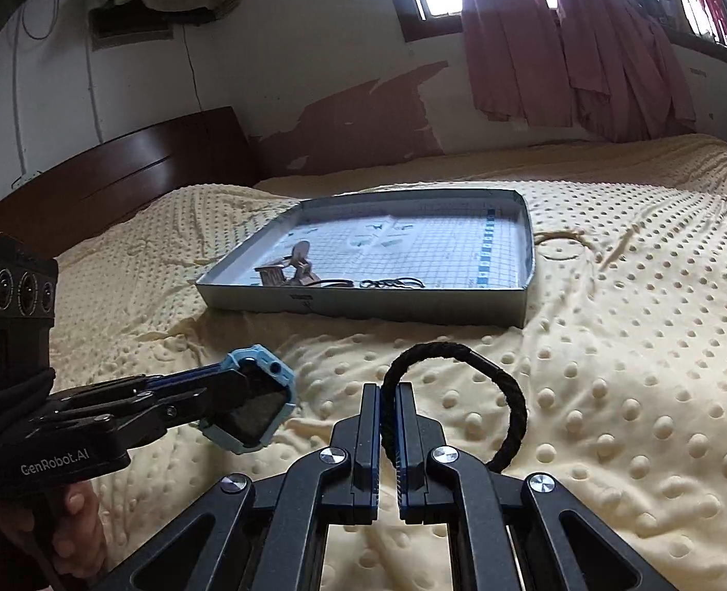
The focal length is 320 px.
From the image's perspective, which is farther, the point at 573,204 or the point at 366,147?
the point at 366,147

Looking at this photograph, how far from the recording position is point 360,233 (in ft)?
1.36

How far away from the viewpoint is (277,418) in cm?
15.0

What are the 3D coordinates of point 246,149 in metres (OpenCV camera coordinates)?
(-0.562, -0.698, 1.332)

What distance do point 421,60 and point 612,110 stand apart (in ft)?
2.38

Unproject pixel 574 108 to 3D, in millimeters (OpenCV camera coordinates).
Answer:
(726, -676, 786)

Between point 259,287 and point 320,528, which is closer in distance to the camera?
point 320,528

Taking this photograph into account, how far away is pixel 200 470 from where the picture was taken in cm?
15.9

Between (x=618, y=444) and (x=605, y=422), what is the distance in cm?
1.3

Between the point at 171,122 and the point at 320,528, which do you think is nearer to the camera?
the point at 320,528

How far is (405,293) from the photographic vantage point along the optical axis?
22.4cm

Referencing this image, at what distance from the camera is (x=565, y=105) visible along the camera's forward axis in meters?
0.78

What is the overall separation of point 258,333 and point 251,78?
1450 millimetres

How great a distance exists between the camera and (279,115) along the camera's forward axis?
126.7 centimetres

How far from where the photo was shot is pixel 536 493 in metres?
0.06

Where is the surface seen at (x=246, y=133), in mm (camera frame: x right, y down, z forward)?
(-589, -809, 1362)

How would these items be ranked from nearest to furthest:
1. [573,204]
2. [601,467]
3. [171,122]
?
[601,467], [573,204], [171,122]

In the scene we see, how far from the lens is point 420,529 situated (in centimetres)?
10.4

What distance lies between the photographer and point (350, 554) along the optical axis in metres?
0.10

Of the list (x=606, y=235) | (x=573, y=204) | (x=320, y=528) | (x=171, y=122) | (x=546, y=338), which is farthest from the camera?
(x=171, y=122)

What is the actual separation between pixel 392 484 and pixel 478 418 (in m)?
0.06

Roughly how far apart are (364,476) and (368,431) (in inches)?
0.78

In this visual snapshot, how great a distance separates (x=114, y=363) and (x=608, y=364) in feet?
1.56
